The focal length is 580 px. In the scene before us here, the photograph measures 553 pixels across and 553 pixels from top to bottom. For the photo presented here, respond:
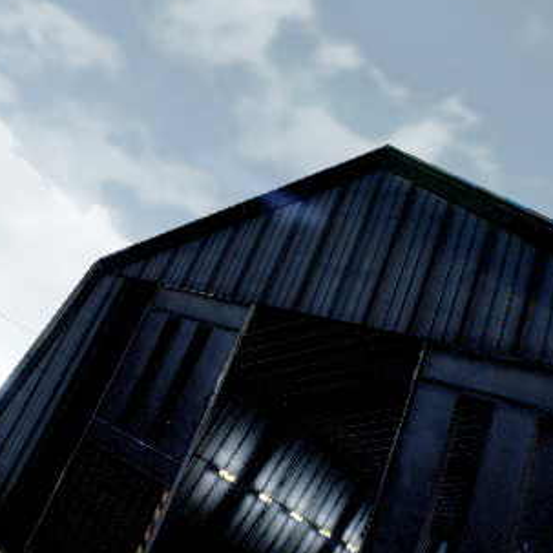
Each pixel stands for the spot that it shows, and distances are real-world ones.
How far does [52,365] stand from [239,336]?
30.0 feet

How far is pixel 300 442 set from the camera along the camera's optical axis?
1591 inches

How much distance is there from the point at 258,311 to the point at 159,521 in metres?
12.7

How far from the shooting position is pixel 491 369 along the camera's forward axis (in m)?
15.6

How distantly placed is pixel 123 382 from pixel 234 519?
2045 cm

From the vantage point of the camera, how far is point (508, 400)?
15.0m

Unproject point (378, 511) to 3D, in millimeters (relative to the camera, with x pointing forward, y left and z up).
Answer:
(15078, -2135, -5337)

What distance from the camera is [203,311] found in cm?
2080

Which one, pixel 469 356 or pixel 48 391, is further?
pixel 48 391

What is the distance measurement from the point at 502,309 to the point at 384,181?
5.85 metres

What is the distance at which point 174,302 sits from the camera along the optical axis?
21711 millimetres

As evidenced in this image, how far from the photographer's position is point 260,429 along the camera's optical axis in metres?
37.0

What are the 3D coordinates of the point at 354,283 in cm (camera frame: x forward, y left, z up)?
(1870, -218, -13)

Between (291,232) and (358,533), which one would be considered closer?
(291,232)

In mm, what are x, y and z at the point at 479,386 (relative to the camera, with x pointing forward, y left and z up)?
(15497, -4531, -2459)

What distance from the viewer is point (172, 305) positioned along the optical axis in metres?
21.7

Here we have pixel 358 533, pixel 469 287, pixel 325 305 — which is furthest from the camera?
pixel 358 533

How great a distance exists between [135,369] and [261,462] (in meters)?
18.4

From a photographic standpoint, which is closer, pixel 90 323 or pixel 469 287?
pixel 469 287

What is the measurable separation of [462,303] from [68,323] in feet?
51.2

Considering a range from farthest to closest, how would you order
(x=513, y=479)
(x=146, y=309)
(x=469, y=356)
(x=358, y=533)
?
1. (x=358, y=533)
2. (x=146, y=309)
3. (x=469, y=356)
4. (x=513, y=479)

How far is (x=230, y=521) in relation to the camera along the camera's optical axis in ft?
124

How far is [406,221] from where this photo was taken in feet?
62.3
